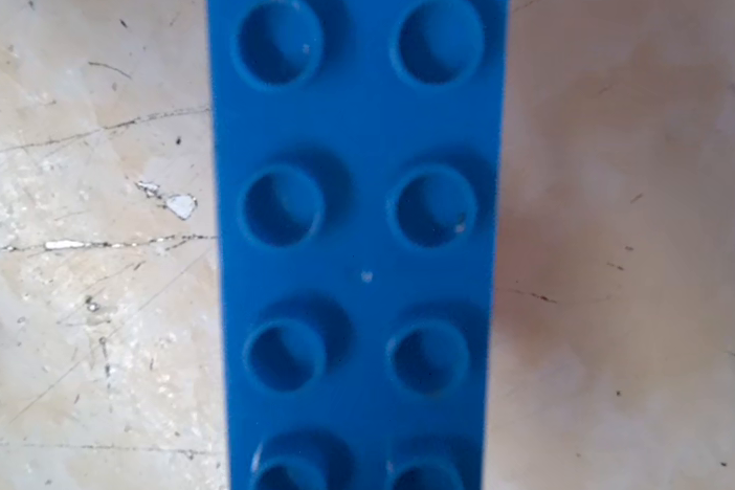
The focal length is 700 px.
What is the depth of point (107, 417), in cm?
19.3
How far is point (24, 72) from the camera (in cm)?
17.2
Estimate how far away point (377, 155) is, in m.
0.076
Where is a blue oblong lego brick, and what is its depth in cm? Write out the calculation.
Location: (354, 110)
Edge pixels: (220, 245), (493, 245)
Size in the image = 493 - 220 = 273 px
True size ≈ 3.1 cm
Distance from the camera = focal length × true size / size in the image = 700 × 3.1 / 273 = 7.9 cm
